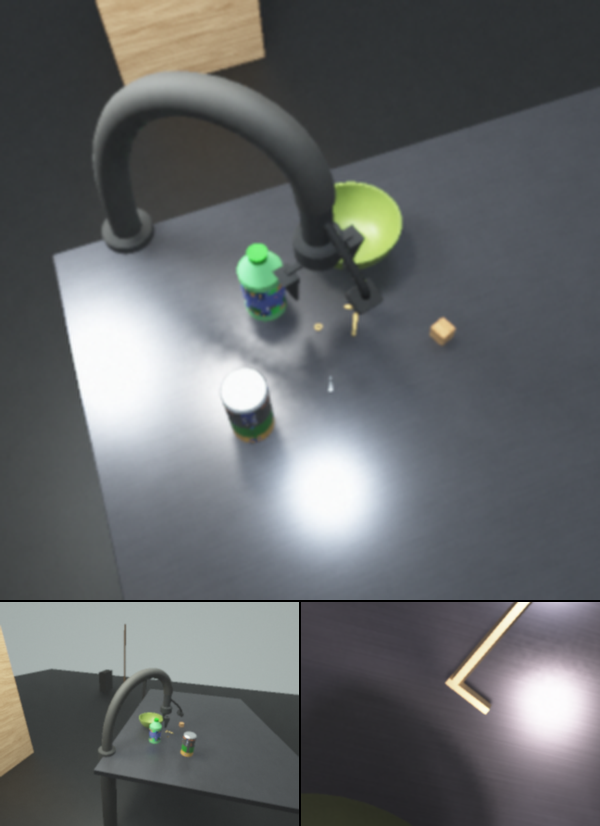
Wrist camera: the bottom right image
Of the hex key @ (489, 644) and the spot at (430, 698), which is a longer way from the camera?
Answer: spot at (430, 698)
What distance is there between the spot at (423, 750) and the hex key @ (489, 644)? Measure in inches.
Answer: 2.5
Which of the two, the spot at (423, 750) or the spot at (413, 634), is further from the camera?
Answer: spot at (423, 750)
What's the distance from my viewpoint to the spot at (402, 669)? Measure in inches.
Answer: 6.1
